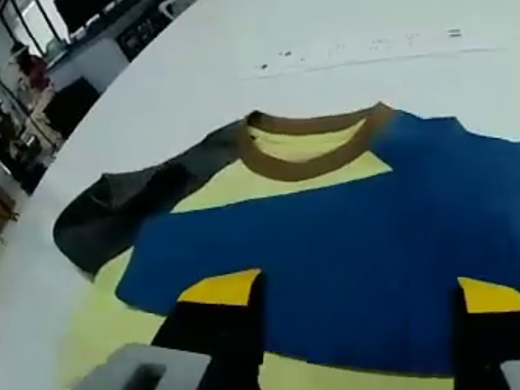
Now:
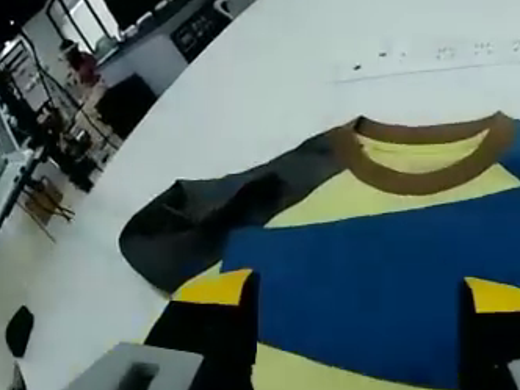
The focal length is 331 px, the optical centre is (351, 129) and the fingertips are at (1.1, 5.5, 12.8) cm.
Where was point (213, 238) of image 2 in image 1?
[131, 224]
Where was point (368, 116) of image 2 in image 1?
[262, 110]
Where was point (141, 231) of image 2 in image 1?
[72, 221]
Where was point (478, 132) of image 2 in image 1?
[356, 122]
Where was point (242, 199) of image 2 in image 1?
[153, 188]
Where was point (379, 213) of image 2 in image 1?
[264, 197]
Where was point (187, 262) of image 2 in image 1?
[109, 247]
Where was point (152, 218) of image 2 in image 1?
[80, 208]
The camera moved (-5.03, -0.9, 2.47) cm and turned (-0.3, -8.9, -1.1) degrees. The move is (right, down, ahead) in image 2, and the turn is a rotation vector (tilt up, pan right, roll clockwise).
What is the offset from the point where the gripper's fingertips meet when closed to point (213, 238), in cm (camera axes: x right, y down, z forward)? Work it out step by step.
In image 1: (131, 224)
Lens distortion: too large to triangulate
Estimated depth ≈ 25.3 cm
Right of the camera ≈ -11.7 cm
Down from the camera ≈ 9.3 cm
From the fingertips = (right, down, depth) - fingertips = (-11.7, 9.3, 25.3) - (1.1, 5.5, 12.8) = (-12.8, 3.8, 12.5) cm
Would the fingertips close on that exact spot? no
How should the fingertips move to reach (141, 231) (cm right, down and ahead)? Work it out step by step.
In image 1: (72, 221)
Lens distortion: too large to triangulate
Estimated depth ≈ 26.5 cm
Right of the camera ≈ -20.6 cm
Down from the camera ≈ 10.0 cm
From the fingertips = (right, down, depth) - fingertips = (-20.6, 10.0, 26.5) - (1.1, 5.5, 12.8) = (-21.7, 4.5, 13.7) cm
Would the fingertips close on that exact spot? no
